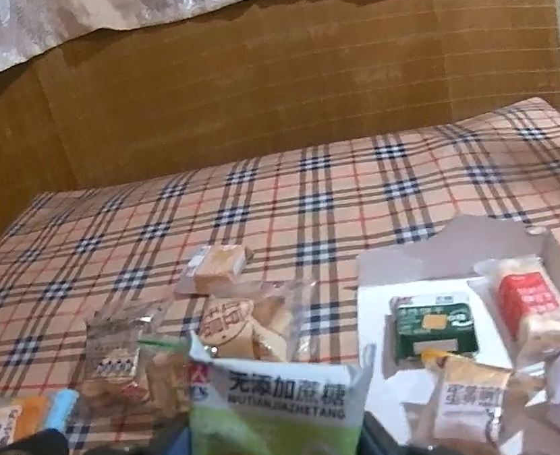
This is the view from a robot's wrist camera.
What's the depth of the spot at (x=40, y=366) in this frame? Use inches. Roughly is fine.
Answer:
That's 17 inches.
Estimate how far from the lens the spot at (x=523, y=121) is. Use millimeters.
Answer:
About 646 millimeters.
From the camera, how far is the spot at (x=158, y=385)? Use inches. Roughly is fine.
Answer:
Depth: 13 inches.
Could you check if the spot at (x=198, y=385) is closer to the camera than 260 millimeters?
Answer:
yes
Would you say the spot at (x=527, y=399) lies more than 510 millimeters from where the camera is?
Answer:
no
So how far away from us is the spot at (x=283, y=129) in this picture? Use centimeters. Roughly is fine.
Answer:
Estimated at 92 centimeters.
